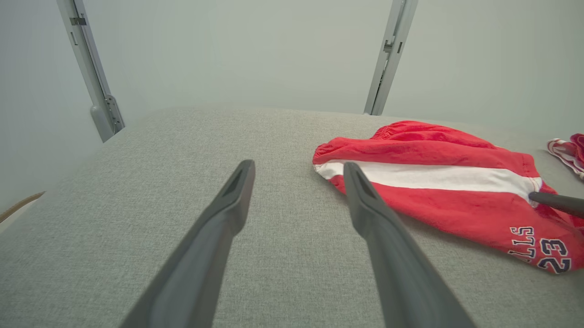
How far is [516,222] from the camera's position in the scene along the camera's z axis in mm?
219

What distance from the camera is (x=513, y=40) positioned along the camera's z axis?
70.3 centimetres

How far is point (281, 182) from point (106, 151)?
0.880 ft

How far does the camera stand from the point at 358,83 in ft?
2.630

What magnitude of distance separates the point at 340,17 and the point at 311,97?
0.271 meters

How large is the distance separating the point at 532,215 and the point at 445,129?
0.478ft

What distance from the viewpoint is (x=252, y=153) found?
326 mm

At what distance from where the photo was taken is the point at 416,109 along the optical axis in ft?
2.781

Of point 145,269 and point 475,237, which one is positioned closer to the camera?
point 145,269

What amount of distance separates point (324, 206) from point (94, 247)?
22.8 centimetres

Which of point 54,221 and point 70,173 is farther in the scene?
point 70,173

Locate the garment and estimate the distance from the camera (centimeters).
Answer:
[434, 182], 25.6 centimeters

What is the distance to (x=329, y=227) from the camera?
23.2cm

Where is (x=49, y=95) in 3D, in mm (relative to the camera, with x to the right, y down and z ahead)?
(-623, -157, 540)

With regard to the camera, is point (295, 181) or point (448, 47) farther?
point (448, 47)

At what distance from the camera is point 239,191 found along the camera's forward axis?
0.278 ft

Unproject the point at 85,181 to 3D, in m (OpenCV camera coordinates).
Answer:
(-0.255, 0.032, 0.266)

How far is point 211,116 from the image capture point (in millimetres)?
433
